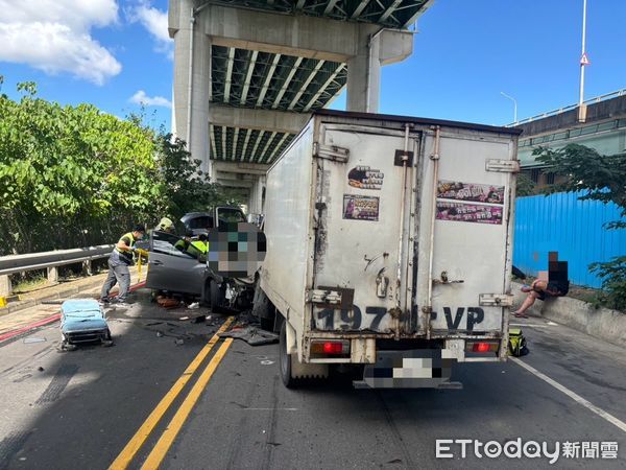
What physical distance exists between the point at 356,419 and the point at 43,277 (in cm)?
1088

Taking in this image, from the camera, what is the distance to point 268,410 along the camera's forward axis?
475 cm

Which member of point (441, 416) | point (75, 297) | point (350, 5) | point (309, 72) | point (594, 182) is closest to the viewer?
point (441, 416)

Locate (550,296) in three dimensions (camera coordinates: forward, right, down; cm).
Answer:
(1093, 526, 135)

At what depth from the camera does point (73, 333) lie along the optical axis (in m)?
6.70

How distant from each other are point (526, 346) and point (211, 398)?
5.31m

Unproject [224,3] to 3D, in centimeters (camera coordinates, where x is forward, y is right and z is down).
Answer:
(2636, -471, -1235)

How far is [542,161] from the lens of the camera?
32.2ft

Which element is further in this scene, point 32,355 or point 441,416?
point 32,355

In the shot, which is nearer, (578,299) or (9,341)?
(9,341)

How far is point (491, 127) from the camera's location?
4.48 meters

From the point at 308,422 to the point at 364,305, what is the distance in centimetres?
122

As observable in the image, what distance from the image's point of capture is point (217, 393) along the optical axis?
5219 millimetres

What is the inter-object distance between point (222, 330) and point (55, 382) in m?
3.14

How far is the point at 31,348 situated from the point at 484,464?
240 inches

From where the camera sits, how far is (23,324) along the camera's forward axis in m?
8.42

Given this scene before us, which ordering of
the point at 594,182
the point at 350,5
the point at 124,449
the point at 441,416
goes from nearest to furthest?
the point at 124,449
the point at 441,416
the point at 594,182
the point at 350,5

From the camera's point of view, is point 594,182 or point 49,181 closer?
point 594,182

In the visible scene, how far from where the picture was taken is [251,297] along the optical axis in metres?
9.38

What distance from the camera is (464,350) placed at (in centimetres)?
447

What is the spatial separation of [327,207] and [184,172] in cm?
1966

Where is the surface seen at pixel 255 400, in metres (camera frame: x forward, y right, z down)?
(5.03, -0.59, 1.69)

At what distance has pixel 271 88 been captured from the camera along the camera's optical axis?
131ft
